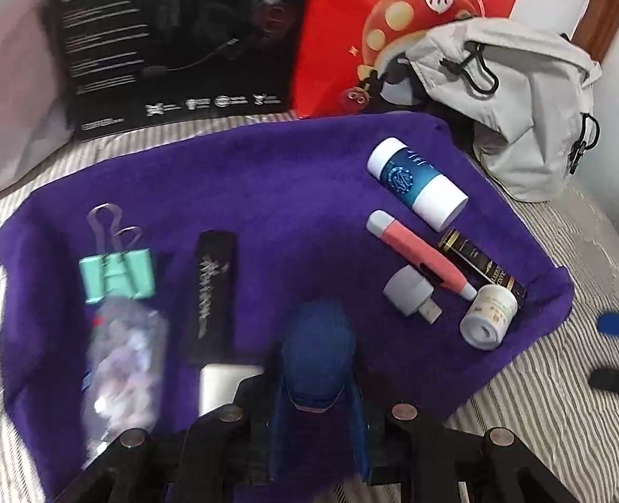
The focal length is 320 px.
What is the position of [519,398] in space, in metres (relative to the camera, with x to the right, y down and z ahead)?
(0.140, 0.096, 0.165)

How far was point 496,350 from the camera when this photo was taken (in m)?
0.151

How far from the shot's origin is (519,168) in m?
0.264

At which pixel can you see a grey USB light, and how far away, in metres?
[407, 293], 0.173 metres

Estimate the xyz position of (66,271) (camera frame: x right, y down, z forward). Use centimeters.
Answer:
(-14.4, 0.9, 15.1)

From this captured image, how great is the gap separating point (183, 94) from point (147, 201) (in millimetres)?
120

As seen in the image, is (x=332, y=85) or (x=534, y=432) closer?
(x=534, y=432)

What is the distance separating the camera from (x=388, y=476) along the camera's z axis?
6.3cm

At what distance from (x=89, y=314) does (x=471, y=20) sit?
35.1cm

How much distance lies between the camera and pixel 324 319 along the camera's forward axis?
0.104 m

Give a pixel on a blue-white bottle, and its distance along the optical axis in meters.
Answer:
(418, 188), 0.217 meters

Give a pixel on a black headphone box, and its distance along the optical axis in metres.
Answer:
(174,10), 0.181 metres

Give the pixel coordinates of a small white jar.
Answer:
[489,317]

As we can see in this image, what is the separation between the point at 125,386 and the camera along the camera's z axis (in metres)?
0.113

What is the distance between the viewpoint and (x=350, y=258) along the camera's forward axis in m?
0.203

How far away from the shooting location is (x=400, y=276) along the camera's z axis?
0.580 ft

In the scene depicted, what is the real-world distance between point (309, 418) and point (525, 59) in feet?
1.019

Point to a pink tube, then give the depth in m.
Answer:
[415,254], 0.202 m

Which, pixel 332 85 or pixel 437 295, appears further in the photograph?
pixel 332 85

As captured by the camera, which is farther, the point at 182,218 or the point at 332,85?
the point at 332,85

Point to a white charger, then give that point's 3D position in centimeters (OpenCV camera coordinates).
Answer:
(226,385), at (-3.5, 5.5, 12.2)

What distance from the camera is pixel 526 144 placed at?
0.249 m

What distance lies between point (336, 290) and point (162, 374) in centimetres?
10.7
